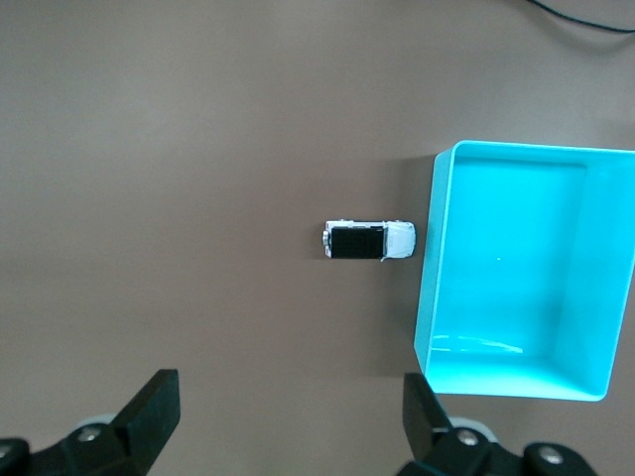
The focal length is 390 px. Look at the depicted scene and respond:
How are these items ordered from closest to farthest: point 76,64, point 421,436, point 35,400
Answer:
1. point 421,436
2. point 76,64
3. point 35,400

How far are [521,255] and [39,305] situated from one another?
0.732m

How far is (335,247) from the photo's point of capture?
1.696 feet

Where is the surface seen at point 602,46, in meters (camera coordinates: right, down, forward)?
(0.382, -0.262, 0.515)

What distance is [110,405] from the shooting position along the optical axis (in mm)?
611

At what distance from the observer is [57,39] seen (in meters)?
0.514

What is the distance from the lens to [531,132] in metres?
0.536

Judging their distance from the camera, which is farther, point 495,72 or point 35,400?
point 35,400

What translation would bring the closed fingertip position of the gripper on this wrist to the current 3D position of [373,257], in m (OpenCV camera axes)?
(0.084, -0.036, 0.358)

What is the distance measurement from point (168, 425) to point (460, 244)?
1.651 ft

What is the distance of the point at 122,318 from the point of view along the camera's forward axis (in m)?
0.585

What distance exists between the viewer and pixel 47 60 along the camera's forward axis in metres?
0.519

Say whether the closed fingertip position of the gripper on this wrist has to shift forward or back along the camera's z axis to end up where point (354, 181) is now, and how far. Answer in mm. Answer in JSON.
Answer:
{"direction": "forward", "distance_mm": 386}

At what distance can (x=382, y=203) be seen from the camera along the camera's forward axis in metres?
0.555

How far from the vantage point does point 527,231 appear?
1.836ft

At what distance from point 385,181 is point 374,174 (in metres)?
0.019

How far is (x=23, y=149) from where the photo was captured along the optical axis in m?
0.540

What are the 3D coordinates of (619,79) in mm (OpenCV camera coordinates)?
(411, -220, 523)

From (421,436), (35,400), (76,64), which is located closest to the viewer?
(421,436)

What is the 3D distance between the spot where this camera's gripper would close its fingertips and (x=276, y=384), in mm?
475

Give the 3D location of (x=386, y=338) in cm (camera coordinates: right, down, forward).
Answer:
(10.2, 15.3, 59.1)

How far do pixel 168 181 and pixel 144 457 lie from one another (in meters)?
0.481

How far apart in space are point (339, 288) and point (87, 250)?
1.243 feet

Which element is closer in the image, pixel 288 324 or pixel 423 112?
pixel 423 112

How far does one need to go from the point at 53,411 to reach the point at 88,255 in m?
0.271

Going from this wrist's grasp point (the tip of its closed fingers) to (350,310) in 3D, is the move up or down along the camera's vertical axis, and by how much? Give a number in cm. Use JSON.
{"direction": "down", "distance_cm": 4.8}

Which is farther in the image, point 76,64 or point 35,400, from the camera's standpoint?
point 35,400
